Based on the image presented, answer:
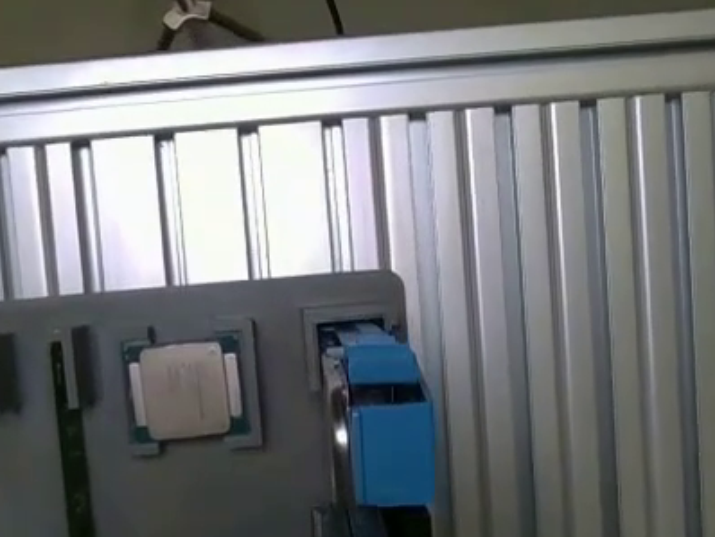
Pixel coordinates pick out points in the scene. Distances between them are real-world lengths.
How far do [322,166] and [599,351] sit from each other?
15.8 centimetres

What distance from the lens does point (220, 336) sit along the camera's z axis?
309mm

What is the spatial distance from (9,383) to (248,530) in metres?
0.129

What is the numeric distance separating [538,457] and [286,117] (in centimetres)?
19.9

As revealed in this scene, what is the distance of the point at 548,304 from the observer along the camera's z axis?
34.2cm

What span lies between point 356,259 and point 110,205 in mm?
117

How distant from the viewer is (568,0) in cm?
113.8

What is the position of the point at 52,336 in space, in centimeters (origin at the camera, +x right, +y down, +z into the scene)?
(-13.0, 2.9, 29.3)

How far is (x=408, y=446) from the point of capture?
0.581 feet

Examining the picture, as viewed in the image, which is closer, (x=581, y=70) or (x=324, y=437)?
(x=324, y=437)

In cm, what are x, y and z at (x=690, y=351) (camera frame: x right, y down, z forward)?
(15.8, 4.0, 35.0)

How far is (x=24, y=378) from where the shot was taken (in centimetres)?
31.0

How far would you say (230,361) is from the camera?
0.307 m

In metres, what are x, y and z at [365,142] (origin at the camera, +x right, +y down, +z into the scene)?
(0.003, -0.058, 0.335)

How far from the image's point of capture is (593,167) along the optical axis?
13.79 inches

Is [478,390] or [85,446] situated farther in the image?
[478,390]

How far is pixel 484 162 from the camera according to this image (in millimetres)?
339

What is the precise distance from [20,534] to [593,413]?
0.910 ft

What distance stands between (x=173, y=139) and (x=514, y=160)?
0.159 metres

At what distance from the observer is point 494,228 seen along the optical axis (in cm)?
34.0
